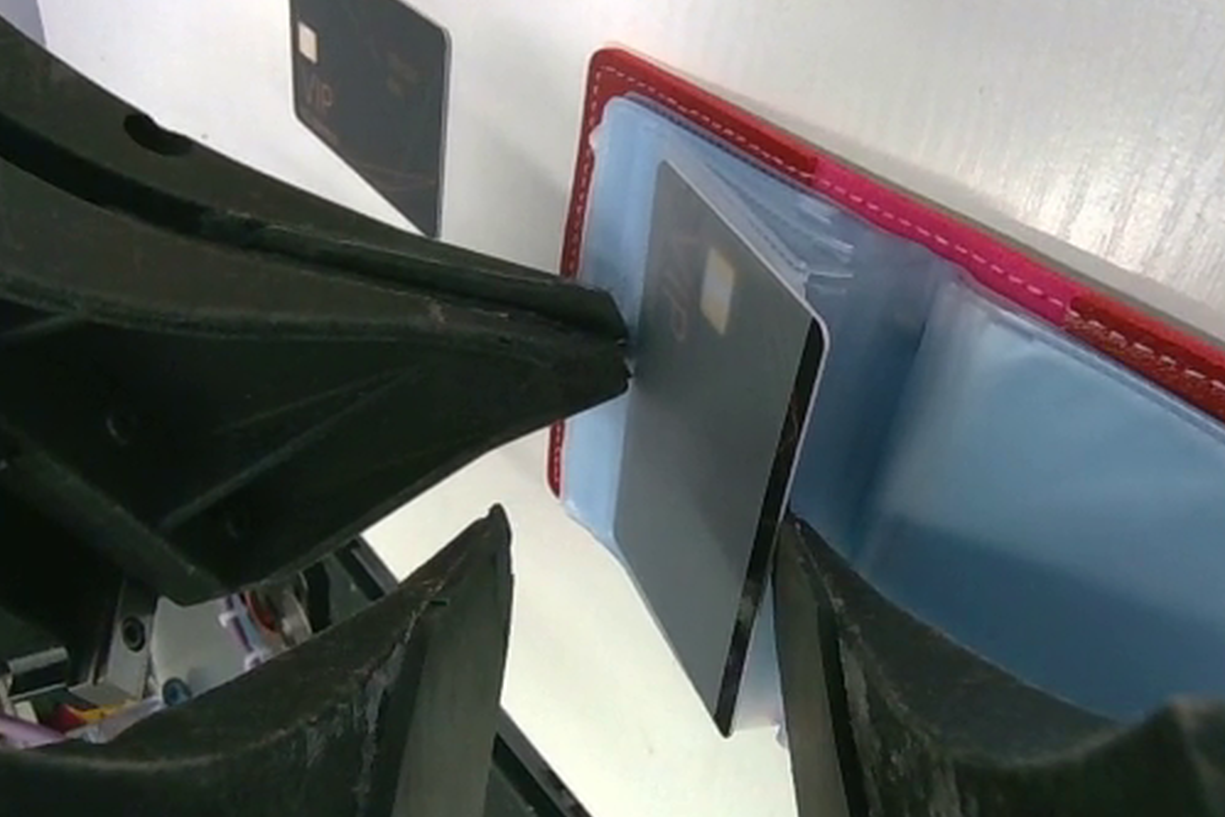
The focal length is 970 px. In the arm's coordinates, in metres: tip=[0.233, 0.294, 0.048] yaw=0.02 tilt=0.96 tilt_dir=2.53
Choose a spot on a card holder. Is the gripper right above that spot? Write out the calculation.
Card holder: pixel (1096, 533)
Where the gripper would land: (705, 515)
Offset right in the picture ≈ 0.059 m
Offset up in the picture ≈ 0.016 m
Picture right, in the arm's axes = (cos(yaw), sin(yaw)) = (cos(0.02), sin(0.02)) = (1.000, 0.020)
Picture up, in the arm's axes = (-sin(yaw), cos(yaw)) = (-0.020, 1.000)
Move = offset right * picture right + offset up * picture up = 0.059 * (1.000, 0.020) + 0.016 * (-0.020, 1.000) = (0.059, 0.017) m
Target = tip + move = (0.233, 0.294) + (0.059, 0.017) = (0.292, 0.311) m
Length of the move = sqrt(0.059^2 + 0.017^2) = 0.061 m
Lined up (within 0.02 m)? 0.061 >= 0.02, so no
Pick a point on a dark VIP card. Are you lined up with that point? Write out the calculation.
Dark VIP card: pixel (369, 60)
Where the gripper would land: (705, 515)
Offset right in the picture ≈ -0.143 m
Offset up in the picture ≈ 0.071 m
Picture right, in the arm's axes = (cos(yaw), sin(yaw)) = (cos(0.02), sin(0.02)) = (1.000, 0.020)
Picture up, in the arm's axes = (-sin(yaw), cos(yaw)) = (-0.020, 1.000)
Move = offset right * picture right + offset up * picture up = -0.143 * (1.000, 0.020) + 0.071 * (-0.020, 1.000) = (-0.144, 0.068) m
Target = tip + move = (0.233, 0.294) + (-0.144, 0.068) = (0.089, 0.362) m
Length of the move = sqrt((-0.144)^2 + 0.068^2) = 0.159 m
Lined up (within 0.02 m)? 0.159 >= 0.02, so no
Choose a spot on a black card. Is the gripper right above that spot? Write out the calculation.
Black card: pixel (730, 342)
Where the gripper would land: (705, 515)
Offset right in the picture ≈ 0.006 m
Offset up in the picture ≈ 0.031 m
Picture right, in the arm's axes = (cos(yaw), sin(yaw)) = (cos(0.02), sin(0.02)) = (1.000, 0.020)
Picture up, in the arm's axes = (-sin(yaw), cos(yaw)) = (-0.020, 1.000)
Move = offset right * picture right + offset up * picture up = 0.006 * (1.000, 0.020) + 0.031 * (-0.020, 1.000) = (0.005, 0.031) m
Target = tip + move = (0.233, 0.294) + (0.005, 0.031) = (0.238, 0.325) m
Length of the move = sqrt(0.005^2 + 0.031^2) = 0.031 m
Lined up (within 0.02 m)? 0.031 >= 0.02, so no
